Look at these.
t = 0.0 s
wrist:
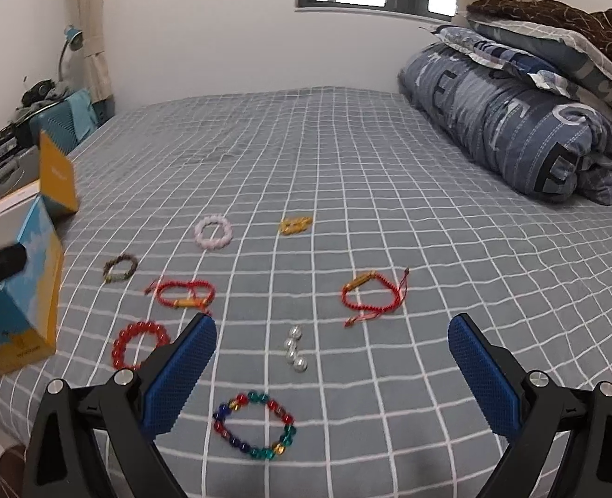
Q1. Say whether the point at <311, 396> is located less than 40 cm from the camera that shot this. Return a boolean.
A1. True

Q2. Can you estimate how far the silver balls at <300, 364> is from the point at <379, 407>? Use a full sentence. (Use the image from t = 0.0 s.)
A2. Taking depth into account, the point at <379, 407> and the silver balls at <300, 364> are 8.2 cm apart.

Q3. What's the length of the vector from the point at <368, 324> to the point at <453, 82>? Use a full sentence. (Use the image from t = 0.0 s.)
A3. The point at <453, 82> lies at a distance from the point at <368, 324> of about 78.4 cm.

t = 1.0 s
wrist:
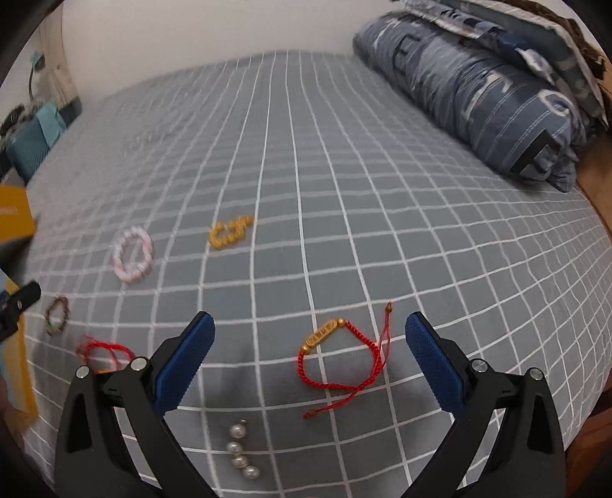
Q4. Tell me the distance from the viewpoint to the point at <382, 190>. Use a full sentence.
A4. Seen from the camera, the point at <382, 190> lies at a depth of 29.6 cm.

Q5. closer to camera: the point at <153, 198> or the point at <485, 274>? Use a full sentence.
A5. Between the point at <153, 198> and the point at <485, 274>, the one closer to the camera is the point at <485, 274>.

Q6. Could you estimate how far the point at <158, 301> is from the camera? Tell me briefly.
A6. The point at <158, 301> sits 19.0 cm from the camera.

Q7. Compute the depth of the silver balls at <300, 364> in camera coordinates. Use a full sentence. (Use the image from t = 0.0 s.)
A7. The silver balls at <300, 364> are at a depth of 24.8 cm.

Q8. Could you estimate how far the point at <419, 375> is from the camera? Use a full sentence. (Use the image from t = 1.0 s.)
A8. The point at <419, 375> lies at roughly 16.4 cm from the camera.

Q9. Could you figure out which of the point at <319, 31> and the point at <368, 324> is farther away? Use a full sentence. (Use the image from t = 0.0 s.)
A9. Of the point at <319, 31> and the point at <368, 324>, the one sitting further away is the point at <319, 31>.

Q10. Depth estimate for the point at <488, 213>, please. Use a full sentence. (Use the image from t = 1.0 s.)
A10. The point at <488, 213> lies at roughly 27.1 cm from the camera.

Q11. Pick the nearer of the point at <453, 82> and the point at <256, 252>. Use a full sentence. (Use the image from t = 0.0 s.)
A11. Between the point at <256, 252> and the point at <453, 82>, the nearer to the camera turns out to be the point at <256, 252>.

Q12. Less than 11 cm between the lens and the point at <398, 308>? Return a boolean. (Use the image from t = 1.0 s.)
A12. False

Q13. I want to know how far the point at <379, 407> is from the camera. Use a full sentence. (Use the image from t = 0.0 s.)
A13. The range from the camera to the point at <379, 407> is 21.5 cm.

